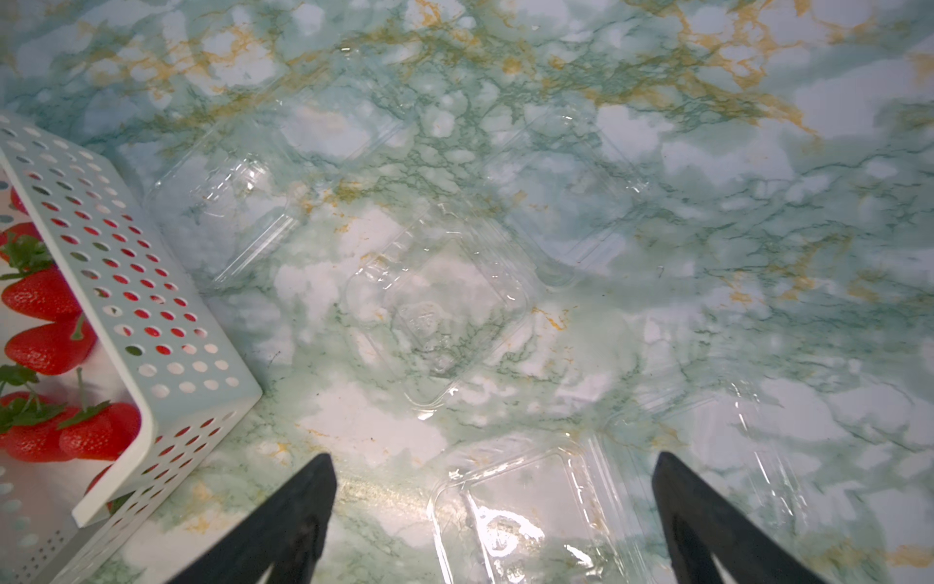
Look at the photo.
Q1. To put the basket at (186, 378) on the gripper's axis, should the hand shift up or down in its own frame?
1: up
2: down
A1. 2: down

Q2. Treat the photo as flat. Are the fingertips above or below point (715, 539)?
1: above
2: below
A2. 1: above

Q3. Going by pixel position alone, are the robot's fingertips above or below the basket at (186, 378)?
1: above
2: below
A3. 2: below

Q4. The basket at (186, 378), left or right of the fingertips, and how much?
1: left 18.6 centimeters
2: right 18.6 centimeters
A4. 1: left 18.6 centimeters

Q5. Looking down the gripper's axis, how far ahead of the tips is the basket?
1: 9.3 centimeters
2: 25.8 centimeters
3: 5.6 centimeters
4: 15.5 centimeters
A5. 1: 9.3 centimeters

